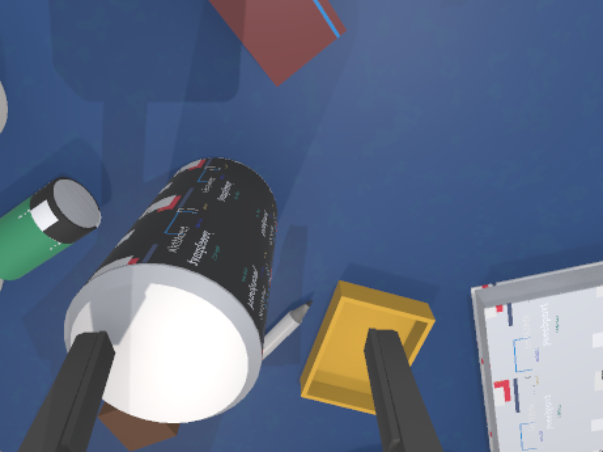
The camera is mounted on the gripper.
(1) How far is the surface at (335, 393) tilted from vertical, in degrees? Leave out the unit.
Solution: 1
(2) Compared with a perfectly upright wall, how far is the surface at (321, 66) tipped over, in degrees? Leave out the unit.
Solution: 90
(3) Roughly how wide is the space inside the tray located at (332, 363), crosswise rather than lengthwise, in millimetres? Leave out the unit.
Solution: 51
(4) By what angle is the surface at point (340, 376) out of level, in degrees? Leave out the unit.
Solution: 0
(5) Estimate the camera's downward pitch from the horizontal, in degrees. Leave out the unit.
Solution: 65
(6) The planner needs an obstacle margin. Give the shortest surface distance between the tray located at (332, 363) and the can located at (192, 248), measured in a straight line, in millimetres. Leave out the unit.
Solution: 50
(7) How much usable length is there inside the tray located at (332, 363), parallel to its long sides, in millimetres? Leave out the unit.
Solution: 76
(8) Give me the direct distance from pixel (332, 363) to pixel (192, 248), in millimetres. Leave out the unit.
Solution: 182
